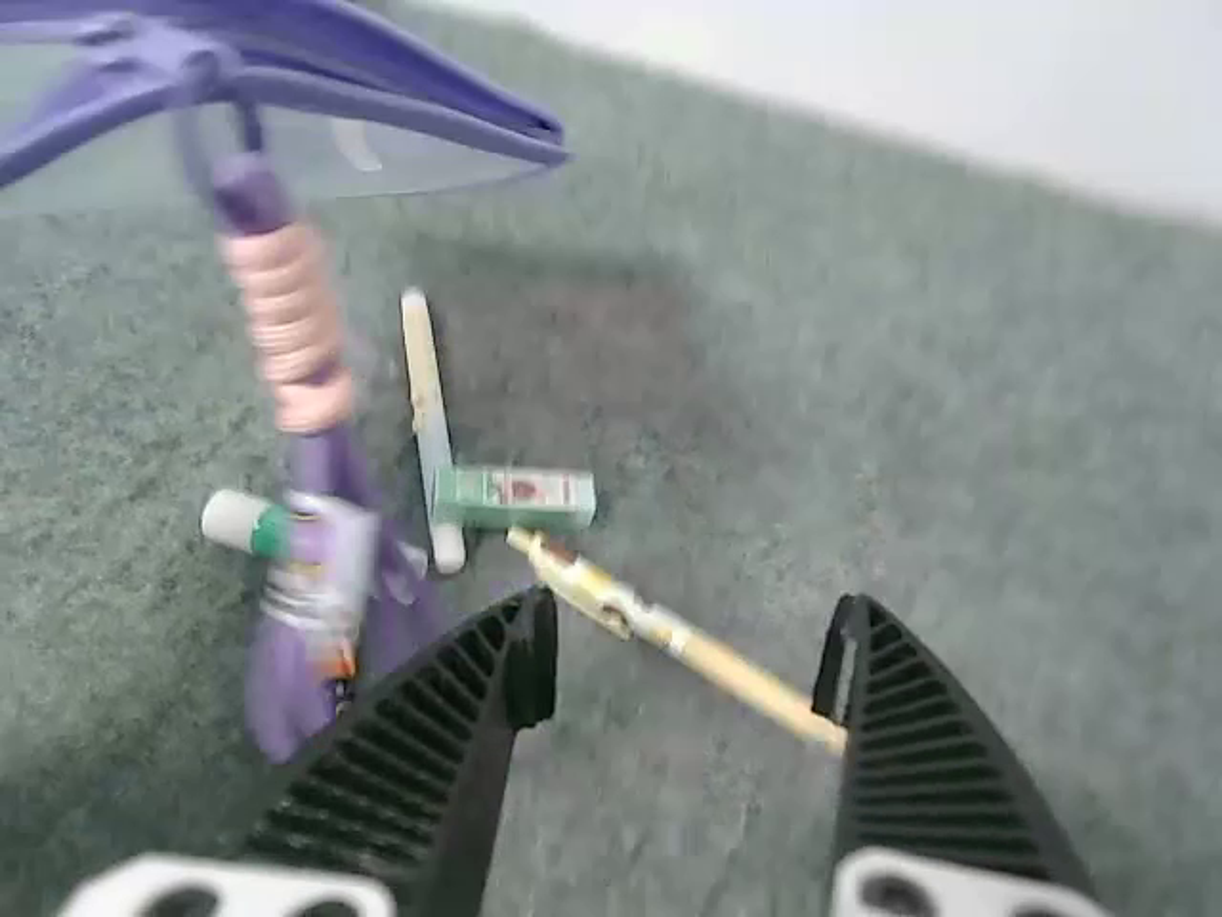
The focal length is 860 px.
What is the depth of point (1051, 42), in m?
0.427
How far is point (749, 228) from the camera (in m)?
0.440
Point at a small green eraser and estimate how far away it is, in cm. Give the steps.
Location: (472, 495)
Edge pixels: (433, 495), (594, 500)
Apparent span = √((594 − 433)² + (500 − 495)²) = 161 px
True span ≈ 5.9 cm
Distance from the camera = focal length × true span ÷ apparent span = 860 × 5.9 ÷ 161 = 31.5 cm
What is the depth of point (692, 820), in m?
0.270
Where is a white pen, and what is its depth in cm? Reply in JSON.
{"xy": [417, 329], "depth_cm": 37.9}
